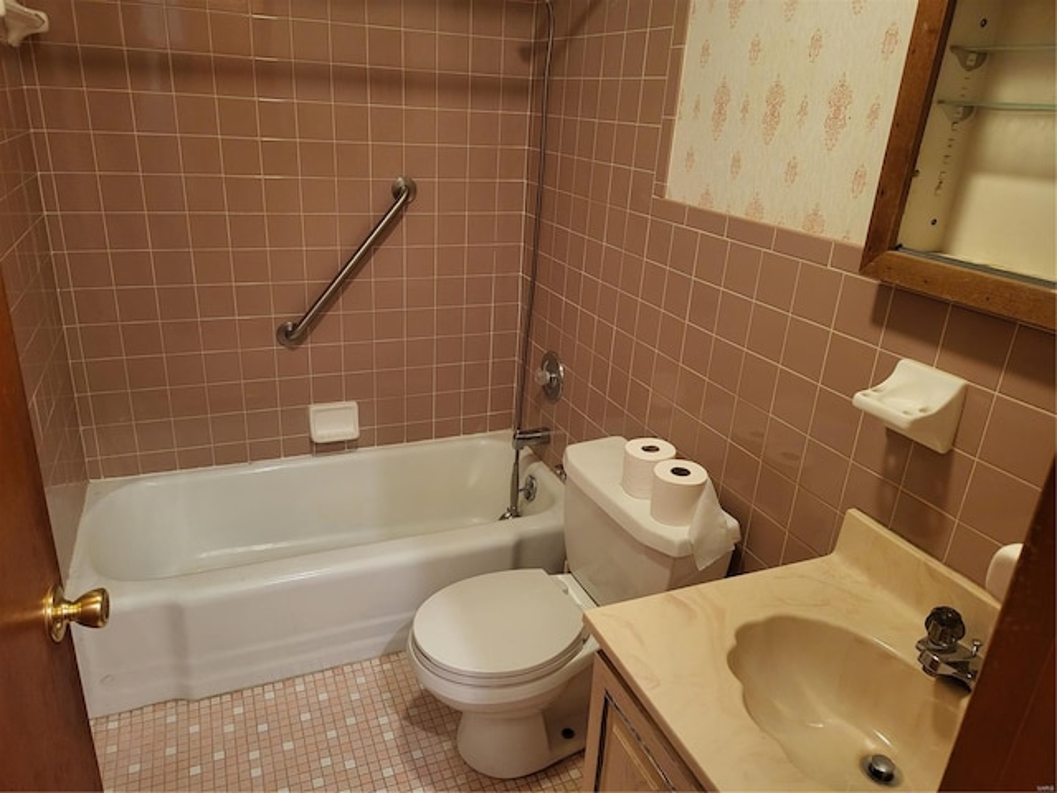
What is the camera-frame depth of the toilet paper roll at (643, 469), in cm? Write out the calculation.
Opposite edges: (646, 437), (646, 499)
Real size across the view ≈ 13.3 cm
Size in the image = 499 - 437 = 62 px
Focal length ≈ 730 px
Depth = focal length · real size / size in the image = 730 · 13.3 / 62 = 156.6 cm
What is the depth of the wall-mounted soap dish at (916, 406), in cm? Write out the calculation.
Opposite edges: (854, 394), (954, 441)
Real size across the view ≈ 16.9 cm
Size in the image = √((954 - 854)² + (441 - 394)²) = 110 px
Depth = focal length · real size / size in the image = 730 · 16.9 / 110 = 112.2 cm
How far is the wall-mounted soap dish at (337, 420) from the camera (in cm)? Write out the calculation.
Opposite edges: (308, 422), (359, 422)
Real size across the view ≈ 17.3 cm
Size in the image = 359 - 308 = 51 px
Depth = focal length · real size / size in the image = 730 · 17.3 / 51 = 247.6 cm
